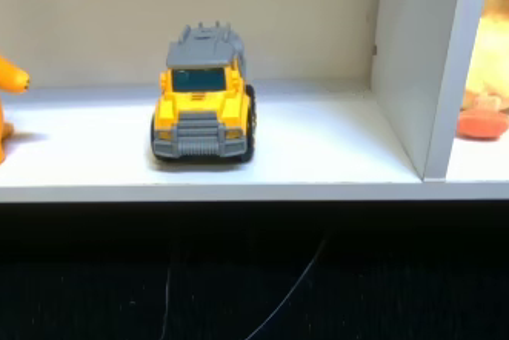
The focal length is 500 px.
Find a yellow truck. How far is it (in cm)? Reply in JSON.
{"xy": [205, 119], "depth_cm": 28.9}
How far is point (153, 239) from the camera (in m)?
0.42
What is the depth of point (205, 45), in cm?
29.4
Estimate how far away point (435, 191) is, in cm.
28.7
